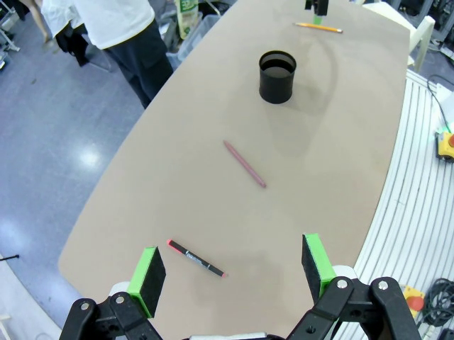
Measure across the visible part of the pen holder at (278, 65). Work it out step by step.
Physical size ≈ 7.3 cm
Edge pixels: (259, 77), (293, 77)
Apparent size = 293 − 259 = 34 px
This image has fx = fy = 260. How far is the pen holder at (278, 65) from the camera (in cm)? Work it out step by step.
Distance = focal length × physical size / apparent size = 260 × 7.3 / 34 = 55.8 cm
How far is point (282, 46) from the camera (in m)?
0.660
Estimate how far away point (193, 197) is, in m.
0.552
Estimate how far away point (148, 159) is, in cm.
59.4
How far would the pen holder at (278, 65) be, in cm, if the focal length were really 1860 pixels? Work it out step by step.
Distance = focal length × physical size / apparent size = 1860 × 7.3 / 34 = 399.4 cm
